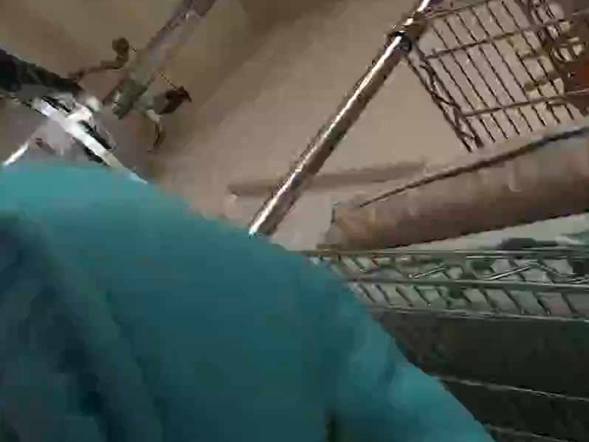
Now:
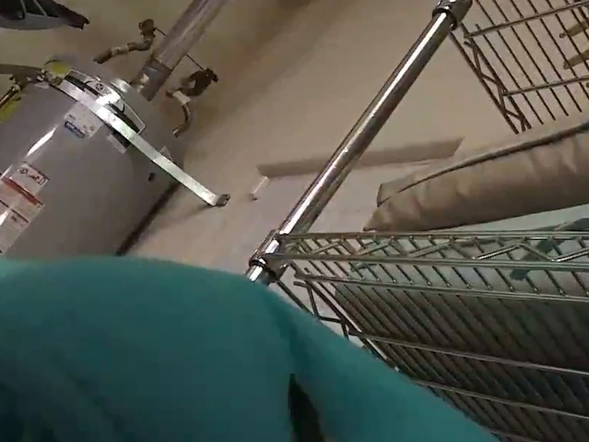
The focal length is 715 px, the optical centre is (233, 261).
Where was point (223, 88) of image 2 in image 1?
[195, 107]
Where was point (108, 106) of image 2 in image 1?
[79, 124]
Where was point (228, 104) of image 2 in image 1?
[199, 123]
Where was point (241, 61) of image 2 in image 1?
[213, 81]
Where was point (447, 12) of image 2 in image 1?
[402, 35]
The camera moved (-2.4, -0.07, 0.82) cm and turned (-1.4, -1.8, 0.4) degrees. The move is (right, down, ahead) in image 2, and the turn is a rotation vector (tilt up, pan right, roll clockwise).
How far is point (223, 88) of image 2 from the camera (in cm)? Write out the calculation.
Same point in image 1: (195, 107)
Lens distortion: small
With the camera's turn undone = (195, 107) rotated by (1.4, 1.8, -0.4) degrees = (216, 89)
Shift in x = 216 − 223 = -7 px, too small to triangulate
Depth ≈ 307.5 cm
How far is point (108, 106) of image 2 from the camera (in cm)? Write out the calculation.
Same point in image 1: (79, 124)
Lens distortion: small
With the camera's turn undone = (79, 124) rotated by (1.4, 1.8, -0.4) degrees = (101, 108)
Shift in x = 101 − 108 = -7 px, too small to triangulate
Depth ≈ 236.1 cm
